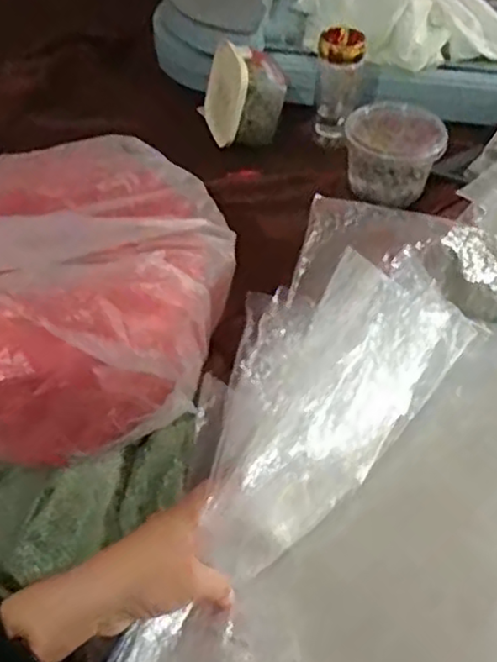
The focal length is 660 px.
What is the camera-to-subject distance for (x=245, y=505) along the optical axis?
0.426 m

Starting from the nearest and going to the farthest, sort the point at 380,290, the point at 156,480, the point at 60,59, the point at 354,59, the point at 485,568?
the point at 485,568, the point at 380,290, the point at 156,480, the point at 354,59, the point at 60,59

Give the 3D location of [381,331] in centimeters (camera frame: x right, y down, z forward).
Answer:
(9.5, 0.1, 47.0)

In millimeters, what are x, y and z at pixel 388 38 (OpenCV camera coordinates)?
(178, -369, 858)

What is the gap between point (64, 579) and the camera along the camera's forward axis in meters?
0.377

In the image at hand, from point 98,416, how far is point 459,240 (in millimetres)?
323

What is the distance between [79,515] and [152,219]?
0.241 metres

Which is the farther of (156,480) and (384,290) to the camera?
(156,480)

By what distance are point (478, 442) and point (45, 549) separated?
1.056 feet

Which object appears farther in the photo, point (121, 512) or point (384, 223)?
point (384, 223)

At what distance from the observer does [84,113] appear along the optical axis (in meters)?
0.911

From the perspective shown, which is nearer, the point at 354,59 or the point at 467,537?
the point at 467,537

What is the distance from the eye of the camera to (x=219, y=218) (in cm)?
57.9

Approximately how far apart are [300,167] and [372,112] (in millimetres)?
120

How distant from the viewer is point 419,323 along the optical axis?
0.493m

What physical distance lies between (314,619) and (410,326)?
0.219 m

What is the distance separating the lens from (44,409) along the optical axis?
1.602 ft

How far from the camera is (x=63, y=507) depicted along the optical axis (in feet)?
1.540

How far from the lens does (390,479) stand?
0.466 meters

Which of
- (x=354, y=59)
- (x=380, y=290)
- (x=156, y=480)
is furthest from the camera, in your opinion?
(x=354, y=59)

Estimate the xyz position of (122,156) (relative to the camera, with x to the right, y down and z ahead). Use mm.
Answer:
(-109, -150, 585)

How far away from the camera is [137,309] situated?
0.482 meters

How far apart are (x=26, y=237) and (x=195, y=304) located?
14.1 centimetres
